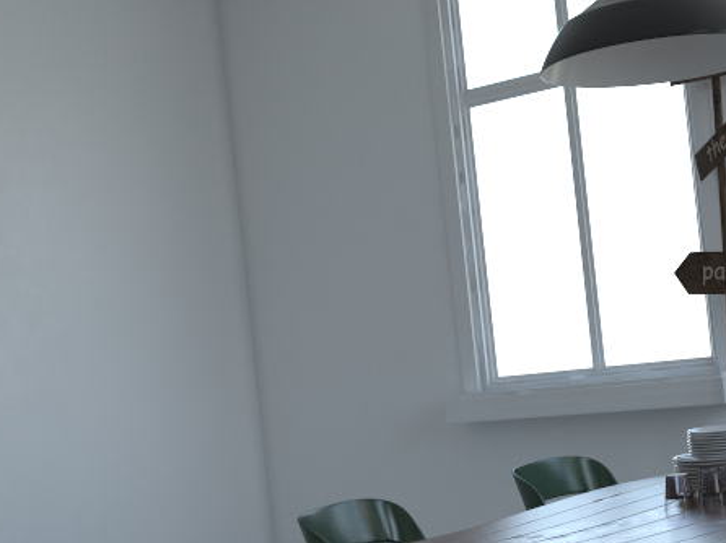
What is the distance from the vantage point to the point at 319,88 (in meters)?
7.56

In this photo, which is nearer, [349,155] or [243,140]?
[349,155]

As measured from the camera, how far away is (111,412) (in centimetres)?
717

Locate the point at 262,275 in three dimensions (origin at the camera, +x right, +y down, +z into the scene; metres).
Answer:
(-0.53, 0.03, 7.86)

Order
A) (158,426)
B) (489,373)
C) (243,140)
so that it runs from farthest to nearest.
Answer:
(243,140)
(158,426)
(489,373)

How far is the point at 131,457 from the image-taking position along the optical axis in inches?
284

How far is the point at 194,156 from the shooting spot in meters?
7.79

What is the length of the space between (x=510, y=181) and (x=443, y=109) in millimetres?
496

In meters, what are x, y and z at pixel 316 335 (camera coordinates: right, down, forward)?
(-0.24, 0.34, 7.61)

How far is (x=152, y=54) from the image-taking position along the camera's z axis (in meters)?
7.66

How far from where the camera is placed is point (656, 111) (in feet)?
20.7

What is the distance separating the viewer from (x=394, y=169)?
7231mm

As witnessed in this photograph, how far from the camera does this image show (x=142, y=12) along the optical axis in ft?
25.1

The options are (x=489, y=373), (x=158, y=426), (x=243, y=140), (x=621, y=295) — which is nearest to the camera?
(x=621, y=295)

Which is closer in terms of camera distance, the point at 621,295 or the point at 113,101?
the point at 621,295

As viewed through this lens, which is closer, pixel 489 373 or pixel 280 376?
pixel 489 373

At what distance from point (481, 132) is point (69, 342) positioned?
2.21 metres

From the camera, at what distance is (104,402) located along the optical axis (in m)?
7.15

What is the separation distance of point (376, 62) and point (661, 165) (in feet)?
5.56

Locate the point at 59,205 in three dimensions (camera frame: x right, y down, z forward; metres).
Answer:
(-1.44, -0.31, 7.11)

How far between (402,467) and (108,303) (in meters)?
1.66

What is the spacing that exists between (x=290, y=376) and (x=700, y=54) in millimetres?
4030

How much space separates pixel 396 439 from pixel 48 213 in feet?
6.59
